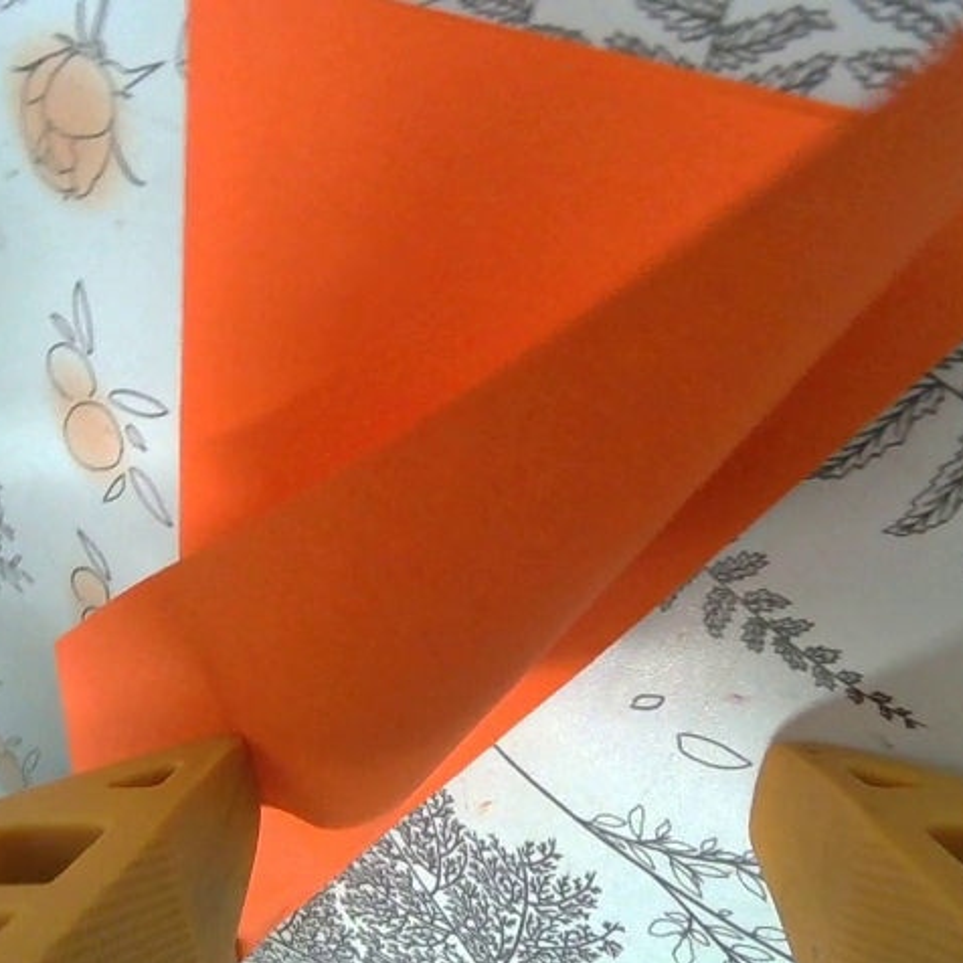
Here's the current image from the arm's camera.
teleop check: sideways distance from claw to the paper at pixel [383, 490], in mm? Left by 14 mm.
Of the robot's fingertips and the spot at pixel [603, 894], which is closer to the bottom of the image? The spot at pixel [603, 894].
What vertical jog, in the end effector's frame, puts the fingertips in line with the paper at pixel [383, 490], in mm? Up by 33 mm.
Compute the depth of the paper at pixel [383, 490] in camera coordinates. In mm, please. 87 mm.
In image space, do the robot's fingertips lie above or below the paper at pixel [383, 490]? Below.
